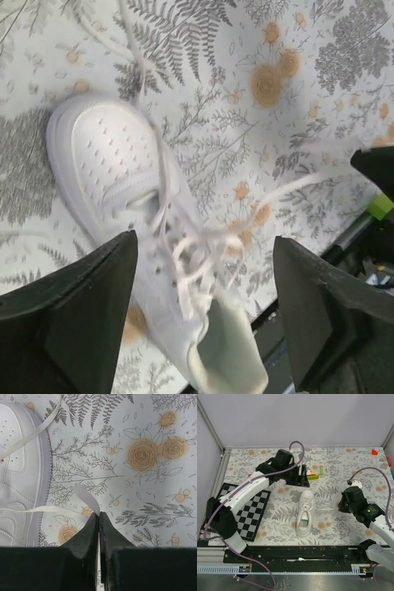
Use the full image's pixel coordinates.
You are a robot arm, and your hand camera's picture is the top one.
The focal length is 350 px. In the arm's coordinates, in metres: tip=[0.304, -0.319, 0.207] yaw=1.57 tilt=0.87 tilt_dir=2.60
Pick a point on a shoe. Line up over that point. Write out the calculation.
Shoe: pixel (117, 164)
Going straight down, the gripper lands at: (119, 203)
Offset right in the image ≈ 0.002 m
Offset up in the image ≈ 0.027 m
Image right, in the arm's axes = (cos(yaw), sin(yaw)) = (cos(1.57), sin(1.57)) = (0.001, 1.000)
Image up, in the arm's axes = (-sin(yaw), cos(yaw)) = (-1.000, 0.001)
Move = offset right * image right + offset up * image up = 0.002 * (0.001, 1.000) + 0.027 * (-1.000, 0.001) = (-0.027, 0.002) m
Target = tip + move = (0.304, -0.319) + (-0.027, 0.002) = (0.277, -0.317) m
Distance to move = sqrt((-0.027)^2 + 0.002^2) = 0.027 m
Lined up already (within 0.02 m)? 0.027 >= 0.02, so no
